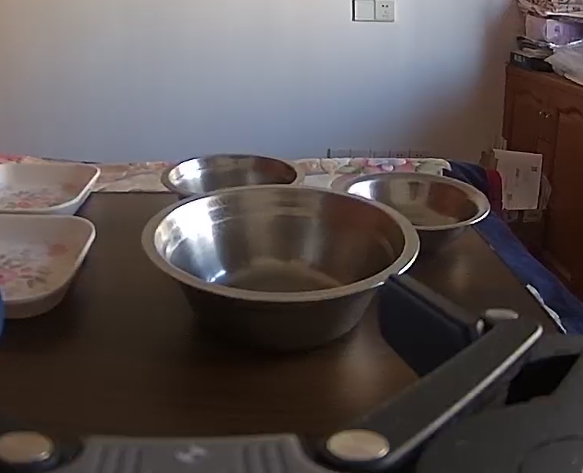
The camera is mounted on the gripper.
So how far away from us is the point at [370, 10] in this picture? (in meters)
2.03 meters.
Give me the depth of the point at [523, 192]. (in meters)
1.94 meters.
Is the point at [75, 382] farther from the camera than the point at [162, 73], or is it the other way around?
The point at [162, 73].
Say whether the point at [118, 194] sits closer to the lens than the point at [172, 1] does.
Yes.
